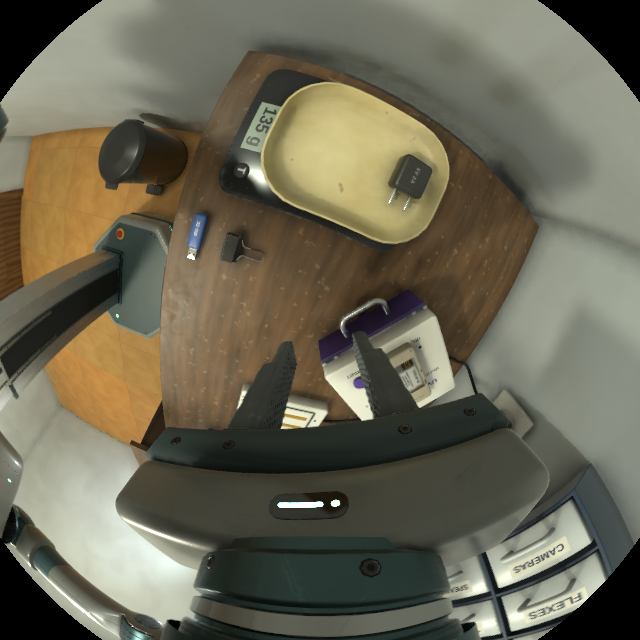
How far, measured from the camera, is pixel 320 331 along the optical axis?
1.070ft

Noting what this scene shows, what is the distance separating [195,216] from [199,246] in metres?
0.04

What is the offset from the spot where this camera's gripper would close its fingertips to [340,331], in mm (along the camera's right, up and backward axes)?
(24, 10, -107)

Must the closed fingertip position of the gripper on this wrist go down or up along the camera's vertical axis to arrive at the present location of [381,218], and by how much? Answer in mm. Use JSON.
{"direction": "up", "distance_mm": 140}

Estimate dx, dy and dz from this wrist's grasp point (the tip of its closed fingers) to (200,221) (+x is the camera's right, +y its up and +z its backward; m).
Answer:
(-0.144, 0.142, -0.027)

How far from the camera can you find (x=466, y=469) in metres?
0.04

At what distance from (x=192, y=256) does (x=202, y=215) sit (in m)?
0.05

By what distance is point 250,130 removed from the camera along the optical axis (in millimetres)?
183

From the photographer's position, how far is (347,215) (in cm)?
23.5

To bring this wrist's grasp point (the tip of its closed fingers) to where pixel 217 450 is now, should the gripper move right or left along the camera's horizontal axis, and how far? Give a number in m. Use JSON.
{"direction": "left", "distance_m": 0.038}

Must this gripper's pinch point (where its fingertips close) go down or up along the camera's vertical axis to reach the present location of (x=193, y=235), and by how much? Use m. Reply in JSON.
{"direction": "up", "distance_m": 0.128}

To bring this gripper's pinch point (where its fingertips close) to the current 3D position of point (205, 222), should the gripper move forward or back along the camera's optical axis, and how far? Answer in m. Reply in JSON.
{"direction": "forward", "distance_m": 0.029}

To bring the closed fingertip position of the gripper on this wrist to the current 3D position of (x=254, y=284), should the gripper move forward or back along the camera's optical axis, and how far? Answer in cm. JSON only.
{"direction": "forward", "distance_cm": 7.9}

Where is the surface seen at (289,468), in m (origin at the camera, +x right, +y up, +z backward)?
(-0.009, -0.042, -0.056)

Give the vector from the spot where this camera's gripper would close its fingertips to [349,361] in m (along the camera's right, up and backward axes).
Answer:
(0.030, -0.022, -0.059)

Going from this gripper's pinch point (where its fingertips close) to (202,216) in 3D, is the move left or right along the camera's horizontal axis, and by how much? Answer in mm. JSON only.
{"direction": "left", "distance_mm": 141}

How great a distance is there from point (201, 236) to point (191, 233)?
1.4 centimetres

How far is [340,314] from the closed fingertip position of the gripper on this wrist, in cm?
11.7

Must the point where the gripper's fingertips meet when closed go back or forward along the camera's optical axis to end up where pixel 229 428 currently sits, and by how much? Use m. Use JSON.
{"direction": "back", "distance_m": 0.116}

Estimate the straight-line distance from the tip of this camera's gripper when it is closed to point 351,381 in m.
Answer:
0.09
